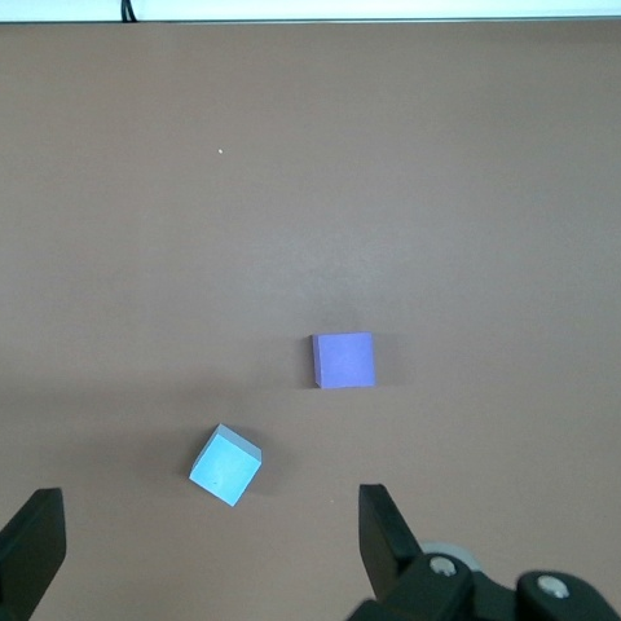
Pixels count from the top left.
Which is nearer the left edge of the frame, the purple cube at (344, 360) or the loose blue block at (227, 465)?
the loose blue block
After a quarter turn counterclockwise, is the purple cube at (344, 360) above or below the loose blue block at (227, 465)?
above
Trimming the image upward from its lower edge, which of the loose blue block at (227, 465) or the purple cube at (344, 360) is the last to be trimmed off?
the purple cube
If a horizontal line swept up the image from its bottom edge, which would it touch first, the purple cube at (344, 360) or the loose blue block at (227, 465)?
the loose blue block
